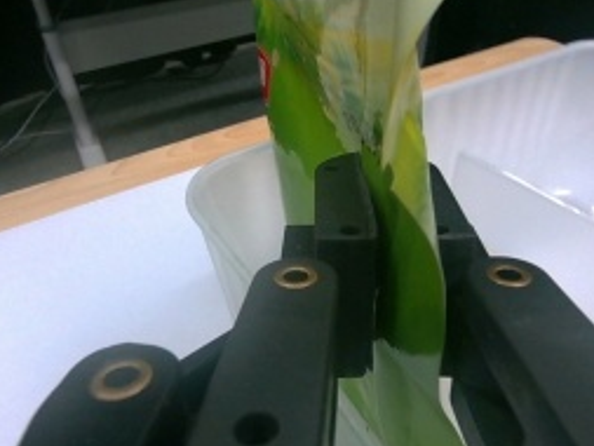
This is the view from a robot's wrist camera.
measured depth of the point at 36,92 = 1.8 meters.
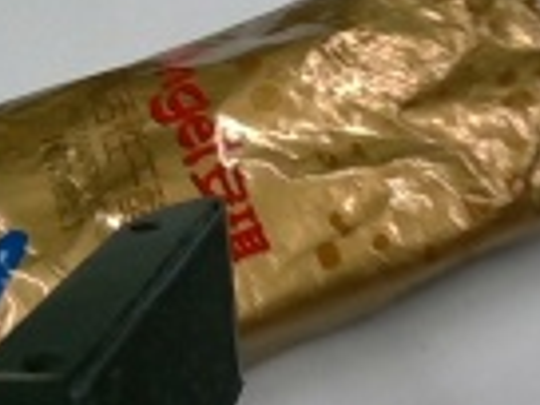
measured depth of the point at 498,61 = 0.2 meters.
